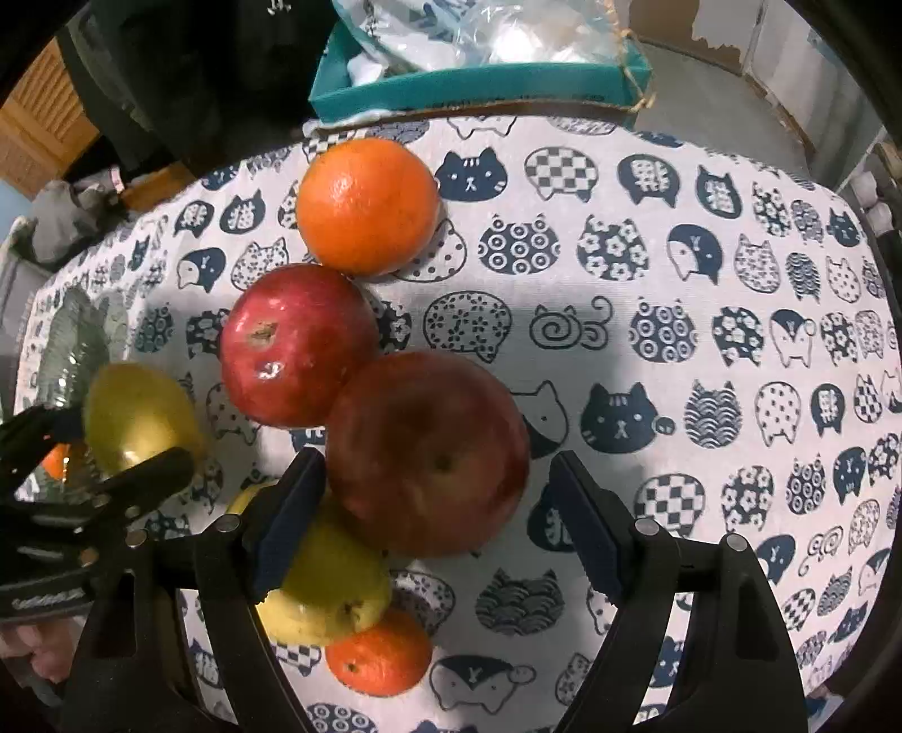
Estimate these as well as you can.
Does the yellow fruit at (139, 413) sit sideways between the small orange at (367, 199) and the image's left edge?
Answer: Yes
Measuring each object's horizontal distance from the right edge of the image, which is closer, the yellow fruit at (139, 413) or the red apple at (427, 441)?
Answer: The red apple
